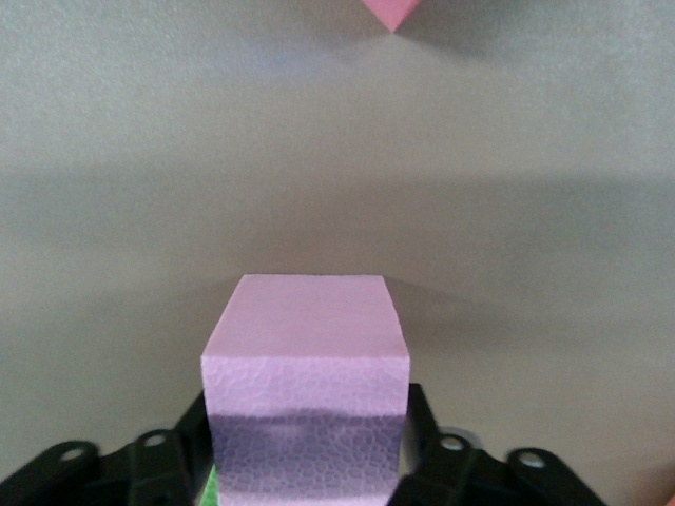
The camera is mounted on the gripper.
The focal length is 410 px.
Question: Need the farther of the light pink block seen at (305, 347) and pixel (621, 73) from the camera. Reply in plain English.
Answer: Pixel (621, 73), I'd say.

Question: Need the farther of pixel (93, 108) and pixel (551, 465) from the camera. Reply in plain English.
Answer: Pixel (93, 108), I'd say.

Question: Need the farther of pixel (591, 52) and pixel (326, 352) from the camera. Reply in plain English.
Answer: Pixel (591, 52), I'd say.

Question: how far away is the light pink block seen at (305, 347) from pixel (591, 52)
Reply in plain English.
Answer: I'd say 14.3 centimeters.

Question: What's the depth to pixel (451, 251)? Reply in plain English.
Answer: Pixel (451, 251) sits about 16.8 centimeters away.

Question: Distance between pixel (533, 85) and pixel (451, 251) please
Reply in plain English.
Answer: About 6.8 centimeters apart.

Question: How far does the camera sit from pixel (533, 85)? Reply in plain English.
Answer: Somewhere near 14.8 centimeters.

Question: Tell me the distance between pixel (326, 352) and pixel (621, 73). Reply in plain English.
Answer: approx 14.5 centimeters

